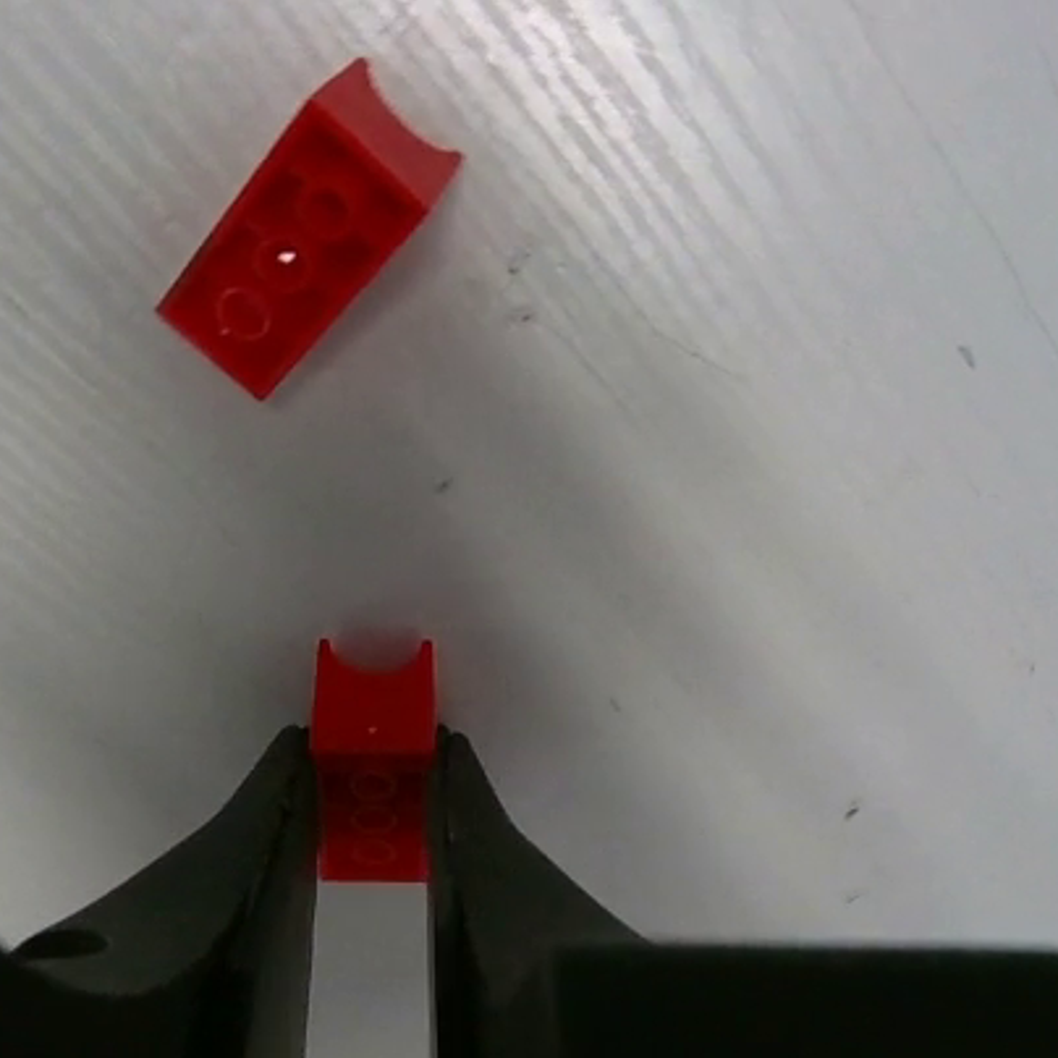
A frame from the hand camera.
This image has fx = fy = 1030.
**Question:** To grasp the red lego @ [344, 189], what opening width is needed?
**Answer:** 15 millimeters

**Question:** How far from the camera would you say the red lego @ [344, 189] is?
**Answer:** 103 millimeters

